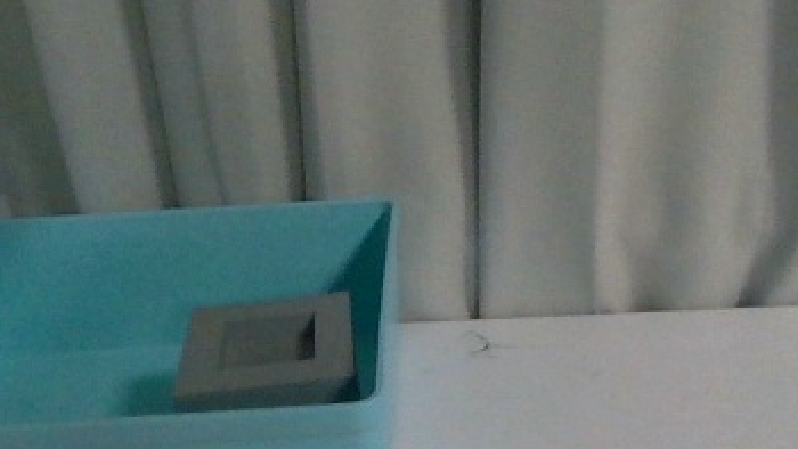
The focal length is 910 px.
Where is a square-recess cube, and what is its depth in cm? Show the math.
Pixel: (251, 354)
Endpoints: (180, 360), (352, 346)
Apparent size = sqrt((352 - 180)^2 + (360 - 346)^2) = 173 px
True size: about 8.9 cm
Distance = focal length * true size / apparent size = 910 * 8.9 / 173 = 46.8 cm
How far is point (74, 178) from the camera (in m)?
0.580
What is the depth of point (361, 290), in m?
0.624
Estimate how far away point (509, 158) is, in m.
0.581
